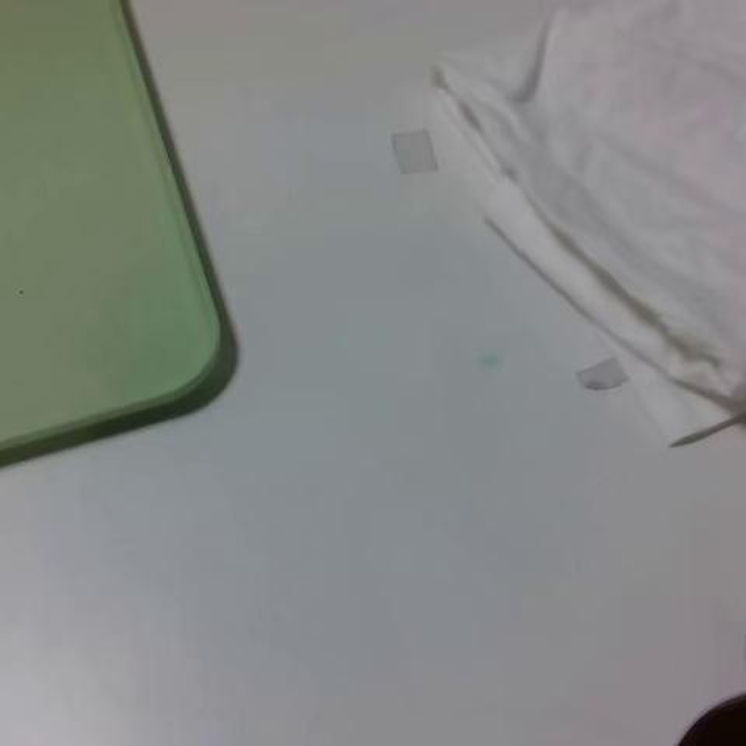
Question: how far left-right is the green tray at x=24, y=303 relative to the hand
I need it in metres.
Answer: left 0.144

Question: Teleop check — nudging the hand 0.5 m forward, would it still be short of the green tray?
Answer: no

